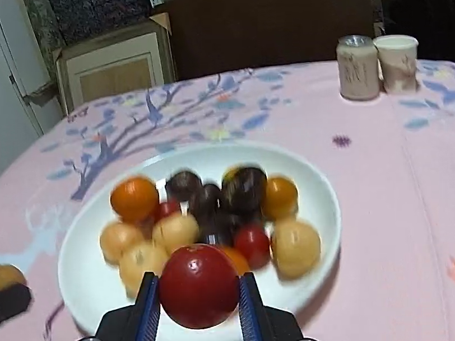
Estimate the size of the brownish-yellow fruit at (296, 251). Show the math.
Physical size ≈ 4.4 cm
Edges: (296, 219), (296, 278)
Size in pixels = 278 - 219 = 59 px
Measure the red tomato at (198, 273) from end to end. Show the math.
Physical size ≈ 3.0 cm
Edges: (198, 244), (198, 328)
Size in pixels = 328 - 244 = 84 px
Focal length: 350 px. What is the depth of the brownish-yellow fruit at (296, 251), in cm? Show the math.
Depth = focal length × physical size / size in pixels = 350 × 4.4 / 59 = 26.1 cm
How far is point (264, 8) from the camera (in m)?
1.178
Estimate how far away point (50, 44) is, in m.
1.571
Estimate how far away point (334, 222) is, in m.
0.257
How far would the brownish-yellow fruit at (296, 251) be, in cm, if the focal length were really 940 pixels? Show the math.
Depth = focal length × physical size / size in pixels = 940 × 4.4 / 59 = 70.1 cm
